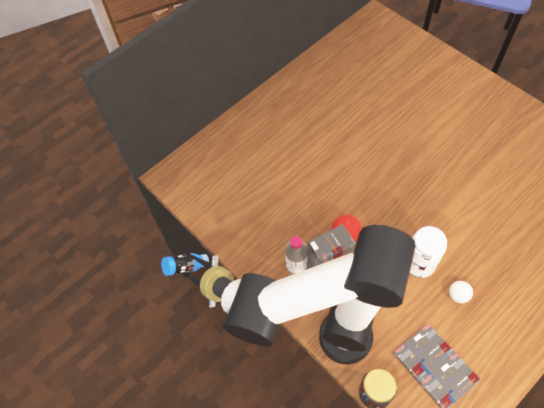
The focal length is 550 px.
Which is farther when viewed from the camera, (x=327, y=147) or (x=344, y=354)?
(x=327, y=147)

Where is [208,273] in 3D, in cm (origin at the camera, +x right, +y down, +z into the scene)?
(-13.8, 15.0, 118.9)

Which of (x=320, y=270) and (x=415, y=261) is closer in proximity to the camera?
(x=320, y=270)

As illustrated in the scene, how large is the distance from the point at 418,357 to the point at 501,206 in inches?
20.15

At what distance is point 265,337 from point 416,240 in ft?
1.721

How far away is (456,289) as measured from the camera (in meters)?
1.411

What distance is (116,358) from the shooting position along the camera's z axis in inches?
88.04

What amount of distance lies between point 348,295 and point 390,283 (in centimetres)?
9.4

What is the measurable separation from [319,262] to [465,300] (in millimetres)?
388

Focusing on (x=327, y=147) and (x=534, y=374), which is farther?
(x=327, y=147)

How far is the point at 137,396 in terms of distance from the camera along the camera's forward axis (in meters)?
2.160

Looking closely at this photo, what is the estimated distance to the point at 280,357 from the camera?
2.210 metres

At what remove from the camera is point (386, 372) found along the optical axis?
4.177 ft

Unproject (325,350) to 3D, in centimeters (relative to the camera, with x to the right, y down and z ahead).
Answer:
(13.1, 36.5, 137.4)

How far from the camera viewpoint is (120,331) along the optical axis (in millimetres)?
2290

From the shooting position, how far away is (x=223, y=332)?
2270 mm

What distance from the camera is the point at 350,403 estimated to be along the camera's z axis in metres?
2.114
